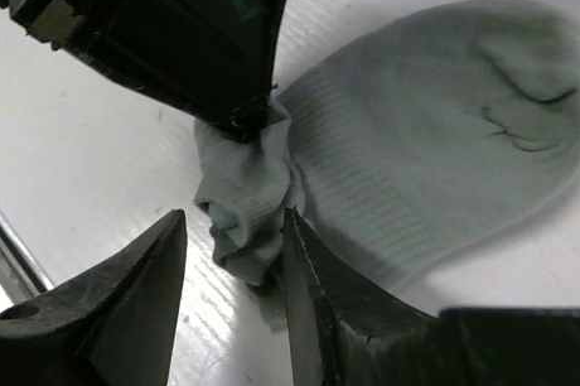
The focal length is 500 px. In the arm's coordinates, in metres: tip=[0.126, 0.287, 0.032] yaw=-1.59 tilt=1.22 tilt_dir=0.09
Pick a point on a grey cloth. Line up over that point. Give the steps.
Grey cloth: at (445, 122)
Where the gripper would land: (232, 225)
Offset right in the image ≈ 0.065 m
Offset up in the image ≈ 0.034 m
Image right, in the arm's axes = (cos(yaw), sin(yaw)) = (cos(-1.59), sin(-1.59)) = (-0.019, -1.000)
Image up, in the arm's axes = (-sin(yaw), cos(yaw)) = (1.000, -0.019)
Move = offset right × image right + offset up × image up = 0.065 × (-0.019, -1.000) + 0.034 × (1.000, -0.019) = (0.033, -0.066) m
Target = tip + move = (0.126, 0.287) + (0.033, -0.066) = (0.159, 0.221) m
Length of the move = √(0.033² + (-0.066)²) = 0.074 m
Lined up already (within 0.02 m)? 0.074 ≥ 0.02, so no
